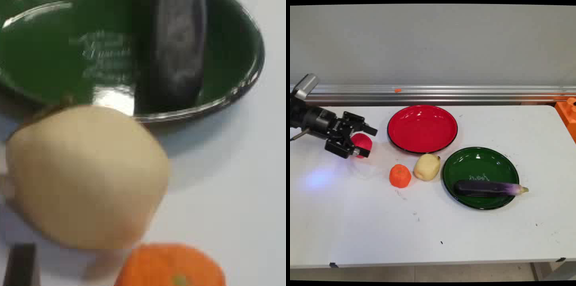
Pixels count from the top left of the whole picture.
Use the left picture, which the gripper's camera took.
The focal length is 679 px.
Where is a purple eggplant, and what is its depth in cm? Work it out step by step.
Location: (179, 17)
Opposite edges: (155, 18), (205, 21)
Apparent size = √((205 - 155)² + (21 - 18)²) = 50 px
Actual size ≈ 3.5 cm
Depth = focal length × actual size / apparent size = 679 × 3.5 / 50 = 47.5 cm
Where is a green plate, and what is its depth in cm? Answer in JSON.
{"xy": [37, 24], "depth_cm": 52.9}
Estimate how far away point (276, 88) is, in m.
0.505
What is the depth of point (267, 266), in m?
0.379
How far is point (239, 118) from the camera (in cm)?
47.4
